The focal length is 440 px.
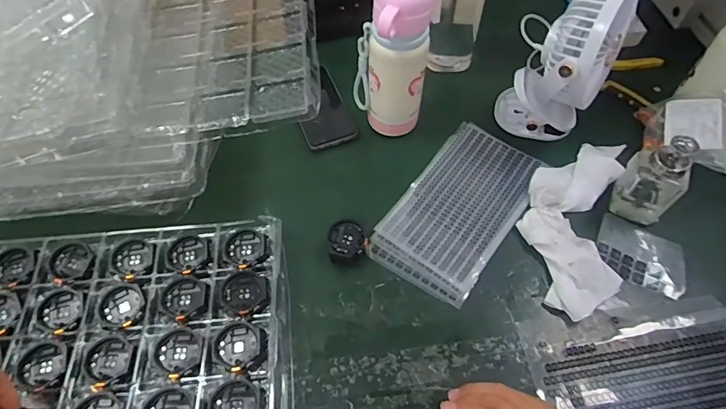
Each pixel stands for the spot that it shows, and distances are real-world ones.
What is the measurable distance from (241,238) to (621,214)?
474mm

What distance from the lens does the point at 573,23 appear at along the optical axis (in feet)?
1.639

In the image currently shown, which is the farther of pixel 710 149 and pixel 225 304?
pixel 710 149

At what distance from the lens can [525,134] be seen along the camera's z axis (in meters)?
0.623

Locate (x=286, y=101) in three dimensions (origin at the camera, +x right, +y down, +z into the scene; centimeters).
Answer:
(-9.0, -12.1, 51.3)

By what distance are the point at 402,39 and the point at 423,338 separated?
33.5 centimetres

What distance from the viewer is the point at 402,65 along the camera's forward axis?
20.58 inches

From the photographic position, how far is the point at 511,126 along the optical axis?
2.080 ft

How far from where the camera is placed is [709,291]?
496 mm

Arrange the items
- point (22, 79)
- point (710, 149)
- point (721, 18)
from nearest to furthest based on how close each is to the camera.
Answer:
1. point (22, 79)
2. point (710, 149)
3. point (721, 18)

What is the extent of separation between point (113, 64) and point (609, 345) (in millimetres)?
620

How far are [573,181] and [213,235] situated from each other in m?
0.462

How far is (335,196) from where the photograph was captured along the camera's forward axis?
23.67 inches

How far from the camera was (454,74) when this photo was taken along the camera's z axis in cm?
71.4

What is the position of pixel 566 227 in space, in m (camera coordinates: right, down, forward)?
(0.244, 0.027, 0.523)

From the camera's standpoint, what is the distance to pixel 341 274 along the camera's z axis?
0.525 metres

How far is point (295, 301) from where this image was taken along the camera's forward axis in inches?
19.95

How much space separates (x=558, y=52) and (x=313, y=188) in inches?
13.59

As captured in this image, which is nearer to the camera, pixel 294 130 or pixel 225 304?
pixel 225 304

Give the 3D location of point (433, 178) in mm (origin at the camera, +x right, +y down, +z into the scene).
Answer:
(96, -35, 593)

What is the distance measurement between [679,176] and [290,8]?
0.513 metres

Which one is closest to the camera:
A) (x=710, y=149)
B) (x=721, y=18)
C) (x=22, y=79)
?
(x=22, y=79)

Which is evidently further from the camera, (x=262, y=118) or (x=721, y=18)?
(x=721, y=18)
